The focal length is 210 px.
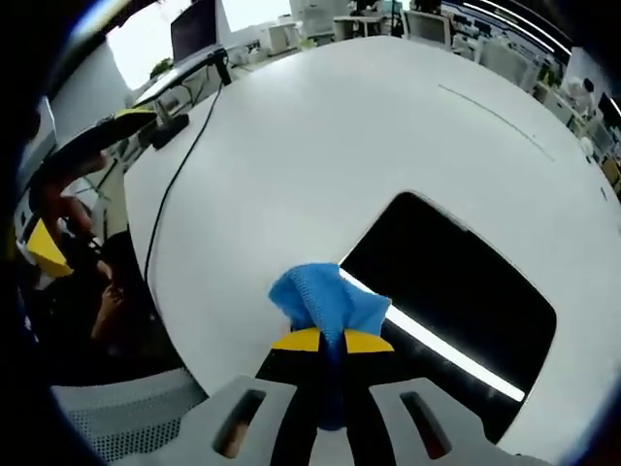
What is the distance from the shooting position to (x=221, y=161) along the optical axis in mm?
227

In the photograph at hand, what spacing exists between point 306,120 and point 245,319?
24.5 cm

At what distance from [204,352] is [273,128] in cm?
27.0

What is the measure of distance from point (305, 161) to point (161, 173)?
256mm

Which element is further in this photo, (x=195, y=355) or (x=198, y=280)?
(x=198, y=280)

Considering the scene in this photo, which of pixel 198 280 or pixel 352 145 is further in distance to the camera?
pixel 352 145

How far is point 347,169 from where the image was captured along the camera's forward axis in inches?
7.62

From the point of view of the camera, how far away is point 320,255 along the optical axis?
0.516ft

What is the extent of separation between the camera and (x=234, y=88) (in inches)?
14.36

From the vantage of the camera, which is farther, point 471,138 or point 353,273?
point 471,138

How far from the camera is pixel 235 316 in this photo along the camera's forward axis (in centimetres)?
14.3

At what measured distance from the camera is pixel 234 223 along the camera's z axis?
0.593 feet

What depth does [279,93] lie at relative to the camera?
0.984 ft

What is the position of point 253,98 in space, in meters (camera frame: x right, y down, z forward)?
(-0.133, -0.264, 0.308)

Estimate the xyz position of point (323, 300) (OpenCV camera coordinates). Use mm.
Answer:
(0, 34, 106)

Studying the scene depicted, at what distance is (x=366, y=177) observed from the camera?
0.187 metres

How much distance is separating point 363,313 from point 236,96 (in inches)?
18.11

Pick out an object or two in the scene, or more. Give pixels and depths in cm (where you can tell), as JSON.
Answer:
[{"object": "blue cleaning cloth", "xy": [325, 299], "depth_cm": 10.6}, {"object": "dark rectangular mirror", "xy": [455, 291]}, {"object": "white table", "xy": [320, 145], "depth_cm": 21.4}]
